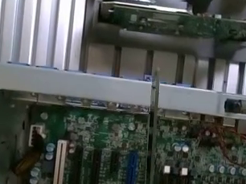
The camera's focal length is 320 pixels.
What depth does the camera see the green expansion card @ (178, 20) at? -> About 331 mm.
how far between the green expansion card @ (178, 20) and pixel (243, 14) -> About 122 mm.
Which one is closer up, pixel (195, 19) or pixel (84, 21)? -> Pixel (195, 19).
How far apart are pixel (29, 48) and pixel (178, 34) in real space, point to point? -> About 174 mm.
Could you estimate how far pixel (178, 34) is from the camera? -> About 370 mm.
What is the distance between the camera and pixel (29, 48)? -> About 381 mm.
